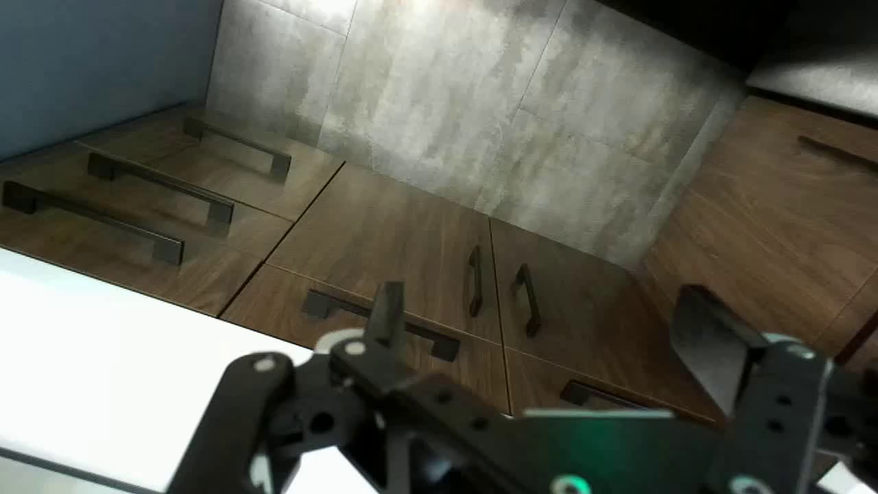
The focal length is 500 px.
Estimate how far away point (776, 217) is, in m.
0.923
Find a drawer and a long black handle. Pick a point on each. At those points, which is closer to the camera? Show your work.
Drawer: at (379, 232), depth ≈ 99.6 cm
Long black handle: at (22, 196), depth ≈ 65.6 cm
Depths: 65.6 < 99.6
Closer: long black handle
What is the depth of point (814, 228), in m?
0.832
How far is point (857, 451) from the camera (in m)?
0.113
